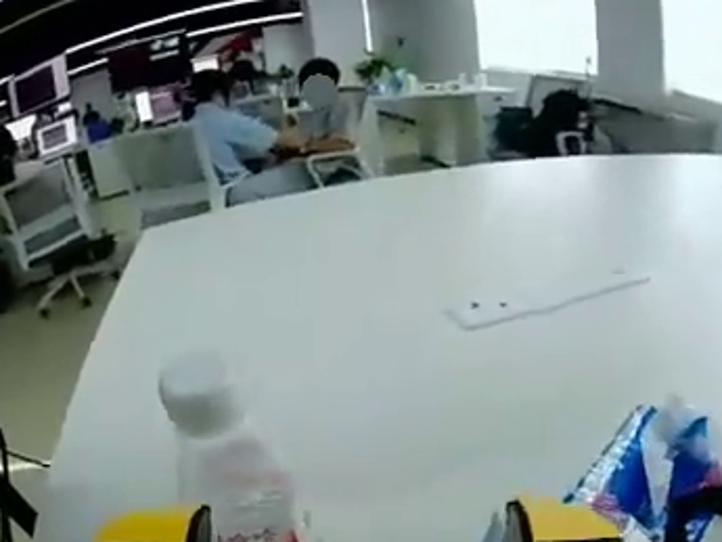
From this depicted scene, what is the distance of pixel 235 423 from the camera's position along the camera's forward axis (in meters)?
0.157

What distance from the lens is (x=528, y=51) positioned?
10.892 feet

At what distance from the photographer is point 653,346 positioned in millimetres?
396

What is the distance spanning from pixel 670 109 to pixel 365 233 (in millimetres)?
2481

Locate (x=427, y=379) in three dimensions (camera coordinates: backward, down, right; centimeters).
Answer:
(-39.7, 9.9, 6.2)

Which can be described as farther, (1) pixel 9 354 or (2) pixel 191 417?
(1) pixel 9 354

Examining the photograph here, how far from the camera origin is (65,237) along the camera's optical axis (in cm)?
215.9

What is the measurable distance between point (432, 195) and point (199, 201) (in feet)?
4.281

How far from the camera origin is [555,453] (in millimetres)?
302

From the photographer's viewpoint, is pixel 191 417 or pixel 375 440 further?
pixel 375 440

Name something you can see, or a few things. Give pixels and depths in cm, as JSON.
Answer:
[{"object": "flat white strip", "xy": [547, 302], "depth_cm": 49.3}]

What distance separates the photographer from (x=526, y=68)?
134.40 inches

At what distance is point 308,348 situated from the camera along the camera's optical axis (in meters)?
0.459

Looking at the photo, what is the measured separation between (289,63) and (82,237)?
4.057 metres

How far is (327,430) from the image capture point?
1.160 feet

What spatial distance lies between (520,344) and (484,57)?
4271 mm

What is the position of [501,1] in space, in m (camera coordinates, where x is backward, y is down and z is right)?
(-3.399, -2.520, 1.292)
